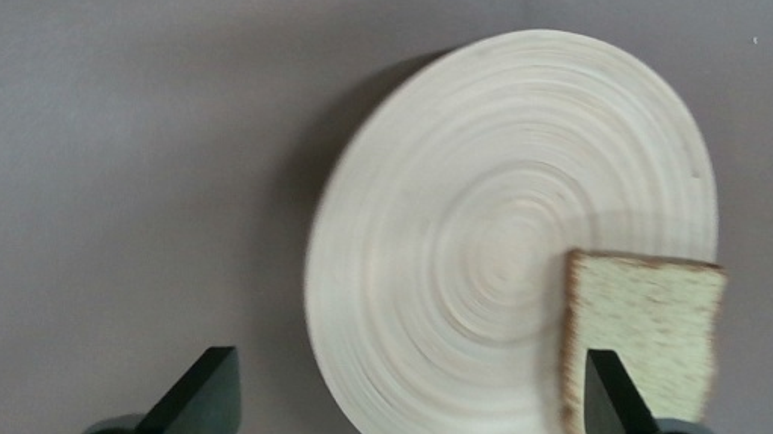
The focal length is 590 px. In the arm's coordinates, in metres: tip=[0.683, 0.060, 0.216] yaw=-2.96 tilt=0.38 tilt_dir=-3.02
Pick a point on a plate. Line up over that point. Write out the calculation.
Plate: pixel (537, 144)
Spot straight below the gripper: (314, 242)
Error right in the picture ≈ 0.153 m
Error up in the picture ≈ 0.047 m
Picture right, in the arm's axes = (cos(yaw), sin(yaw)) = (cos(-2.96), sin(-2.96)) = (-0.984, -0.181)
Picture up, in the arm's axes = (-sin(yaw), cos(yaw)) = (0.181, -0.984)
Move = error right * picture right + error up * picture up = 0.153 * (-0.984, -0.181) + 0.047 * (0.181, -0.984) = (-0.142, -0.074) m
Target = tip + move = (0.683, 0.060) + (-0.142, -0.074) = (0.541, -0.014) m
Distance to move = sqrt((-0.142)^2 + (-0.074)^2) = 0.160 m
Lined up before the move (within 0.02 m)? 0.160 >= 0.02, so no
